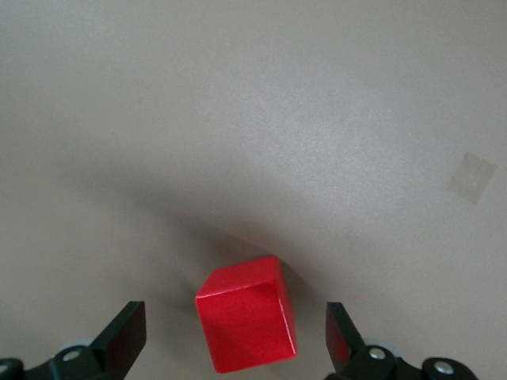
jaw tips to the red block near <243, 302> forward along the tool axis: 0.7 cm
